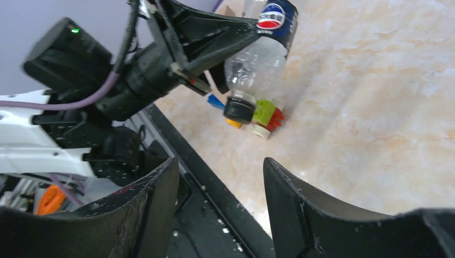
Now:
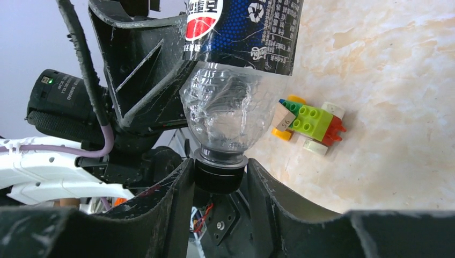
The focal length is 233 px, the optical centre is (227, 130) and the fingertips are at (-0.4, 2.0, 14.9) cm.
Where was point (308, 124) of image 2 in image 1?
[258, 111]
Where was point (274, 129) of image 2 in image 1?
[227, 119]
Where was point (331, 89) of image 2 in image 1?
[275, 88]
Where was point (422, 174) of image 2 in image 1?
[331, 149]
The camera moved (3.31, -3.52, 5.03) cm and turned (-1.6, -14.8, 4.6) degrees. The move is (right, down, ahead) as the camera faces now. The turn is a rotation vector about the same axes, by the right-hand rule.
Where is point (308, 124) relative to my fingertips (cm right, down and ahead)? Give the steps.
Same point in image 1: (258, 111)
Lens distortion: small
Without the rotation = (258, 111) rotated by (1.6, 14.8, -4.6) degrees = (321, 98)
Disparity in y = 98 - 124 = -26 px
Pixels from centre = 98 - 130 = -32 px
Depth = (focal length · move down - pixels from centre · move ahead) / disparity = (233 · (-3.52) - (-32) · 5.03) / (-26) = (-820.16 - (-160.96)) / (-26) = -659.2 / (-26) = 25.4 cm
Right of the camera = (x - centre x) · depth / focal length = (308 - 227) · 25.4 / 233 = 8.8 cm
Down from the camera = (y - centre y) · depth / focal length = (124 - 130) · 25.4 / 233 = -0.7 cm
From the fingertips = (right, down, depth) - fingertips = (8.8, -0.7, 25.4) - (-0.4, 2.0, 14.9) = (9.2, -2.7, 10.5) cm
Would closing now pinch that exact spot? no
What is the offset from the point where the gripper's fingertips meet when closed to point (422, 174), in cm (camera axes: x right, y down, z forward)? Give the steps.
Same point in image 1: (331, 149)
Lens distortion: small
Without the rotation = (331, 149) rotated by (1.6, 14.8, -4.6) degrees = (416, 133)
Disparity in y = 133 - 174 = -41 px
Pixels from centre = 133 - 130 = 3 px
Depth = (focal length · move down - pixels from centre · move ahead) / disparity = (233 · (-3.52) - 3 · 5.03) / (-41) = (-820.16 - 15.09) / (-41) = -835.25 / (-41) = 20.4 cm
Right of the camera ≈ 17.3 cm
Down from the camera ≈ 3.9 cm
From the fingertips = (right, down, depth) - fingertips = (17.3, 3.9, 20.4) - (-0.4, 2.0, 14.9) = (17.7, 1.9, 5.5) cm
Would closing now pinch that exact spot? no
